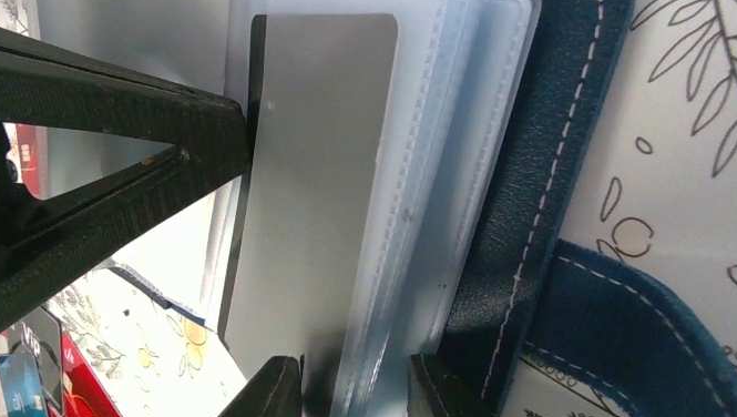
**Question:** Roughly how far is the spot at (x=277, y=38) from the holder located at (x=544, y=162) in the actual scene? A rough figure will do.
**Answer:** 0.06 meters

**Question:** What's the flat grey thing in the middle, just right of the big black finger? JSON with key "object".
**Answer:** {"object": "grey card with a dark stripe along its left edge"}

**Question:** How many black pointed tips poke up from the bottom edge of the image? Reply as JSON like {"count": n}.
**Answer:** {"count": 2}

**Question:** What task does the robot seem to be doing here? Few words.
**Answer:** handling a card in a clear sleeve

